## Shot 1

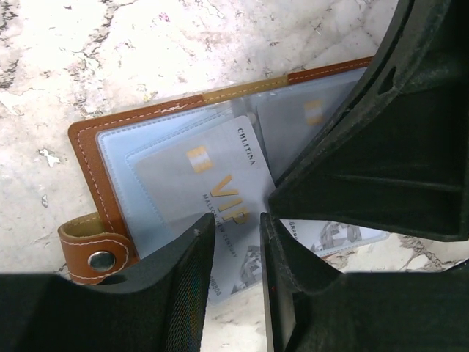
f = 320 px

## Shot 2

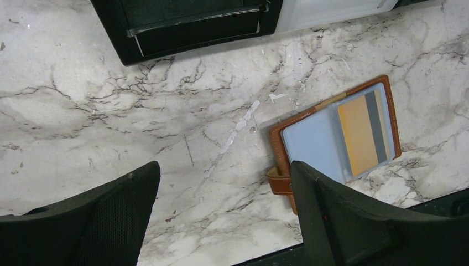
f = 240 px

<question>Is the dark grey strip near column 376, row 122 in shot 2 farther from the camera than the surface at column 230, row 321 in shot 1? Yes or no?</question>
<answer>Yes</answer>
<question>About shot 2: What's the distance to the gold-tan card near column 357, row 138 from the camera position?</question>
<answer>Approximately 26.1 cm</answer>
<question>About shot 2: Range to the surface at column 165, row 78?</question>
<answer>Approximately 20.7 cm</answer>
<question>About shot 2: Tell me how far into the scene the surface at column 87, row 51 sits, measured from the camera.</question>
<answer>Approximately 18.7 cm</answer>
